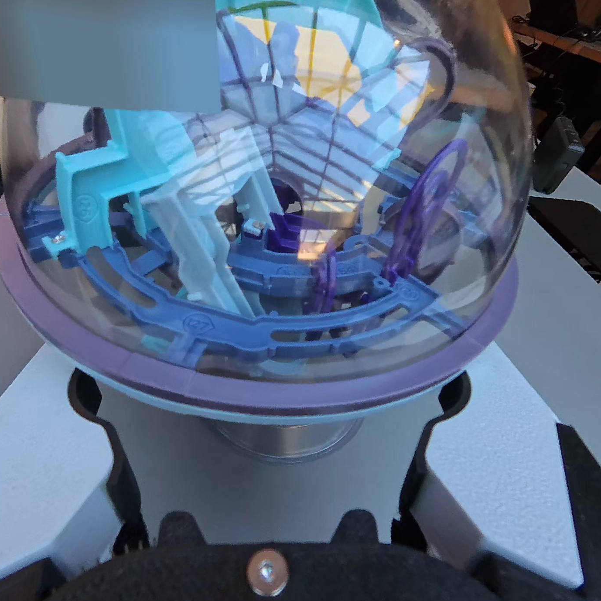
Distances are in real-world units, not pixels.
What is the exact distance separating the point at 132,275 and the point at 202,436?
0.427 feet

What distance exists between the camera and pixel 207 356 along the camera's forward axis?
0.075 meters

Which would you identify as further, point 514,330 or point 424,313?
point 514,330

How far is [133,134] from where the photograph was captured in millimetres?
73

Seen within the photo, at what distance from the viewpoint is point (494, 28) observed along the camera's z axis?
0.095m

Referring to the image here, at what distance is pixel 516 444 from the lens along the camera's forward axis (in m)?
0.075

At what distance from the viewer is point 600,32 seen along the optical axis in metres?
2.078

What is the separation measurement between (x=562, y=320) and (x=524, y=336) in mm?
51

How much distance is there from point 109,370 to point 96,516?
0.093 ft

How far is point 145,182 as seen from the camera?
75 mm

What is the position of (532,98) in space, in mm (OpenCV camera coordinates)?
(1387, -1201, 2370)

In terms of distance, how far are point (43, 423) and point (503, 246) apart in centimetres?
11.9

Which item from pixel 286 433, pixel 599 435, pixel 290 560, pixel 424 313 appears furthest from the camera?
pixel 599 435

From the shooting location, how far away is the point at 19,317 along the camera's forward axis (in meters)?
0.210

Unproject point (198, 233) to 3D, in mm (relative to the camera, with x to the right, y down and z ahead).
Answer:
(-23, -14, 77)

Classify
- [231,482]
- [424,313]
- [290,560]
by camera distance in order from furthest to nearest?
[231,482]
[424,313]
[290,560]

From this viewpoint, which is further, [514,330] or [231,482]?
[514,330]

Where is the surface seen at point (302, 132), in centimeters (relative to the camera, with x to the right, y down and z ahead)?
(0.0, -3.7, 8.2)

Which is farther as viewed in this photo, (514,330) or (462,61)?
(514,330)

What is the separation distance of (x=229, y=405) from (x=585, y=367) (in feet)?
1.000

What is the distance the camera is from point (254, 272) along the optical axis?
7.9 cm

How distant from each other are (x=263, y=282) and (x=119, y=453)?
0.047 metres

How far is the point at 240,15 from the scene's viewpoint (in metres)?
0.080
